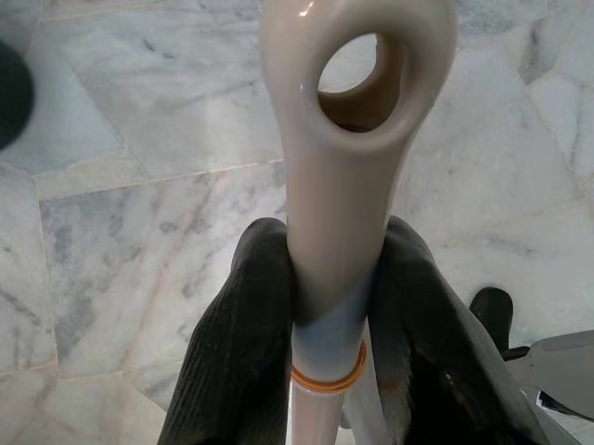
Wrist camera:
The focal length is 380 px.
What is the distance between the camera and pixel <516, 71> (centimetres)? I'd estimate 68.9 cm.
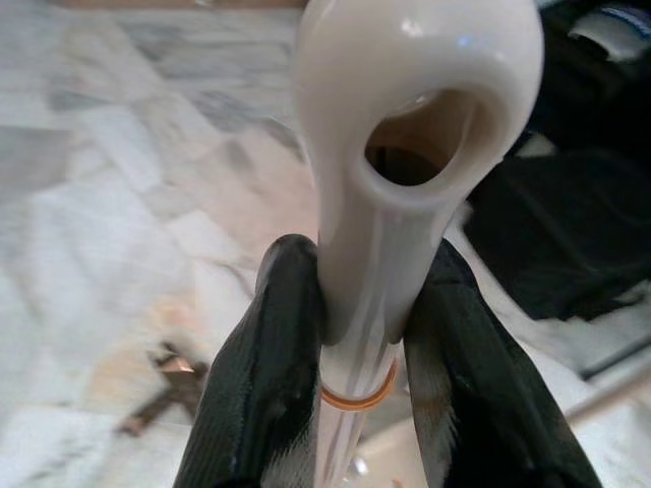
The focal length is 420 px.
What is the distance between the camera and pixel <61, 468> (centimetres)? I'd estimate 71.0 cm.
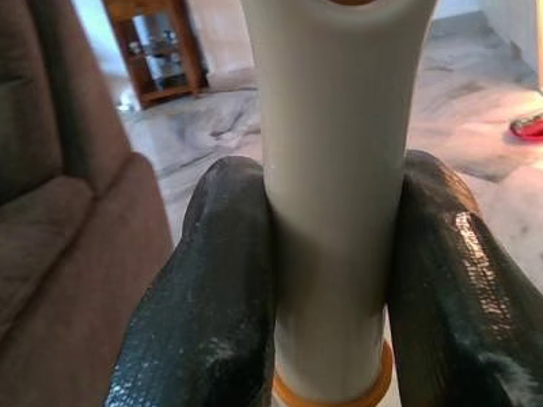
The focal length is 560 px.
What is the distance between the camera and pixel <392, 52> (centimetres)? I'd estimate 6.5 cm.
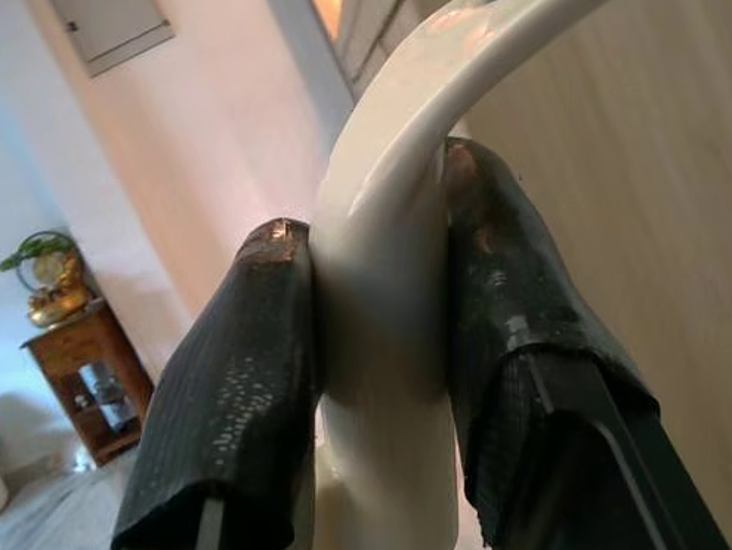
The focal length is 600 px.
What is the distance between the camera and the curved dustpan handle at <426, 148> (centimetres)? I'd estimate 6.8 cm.
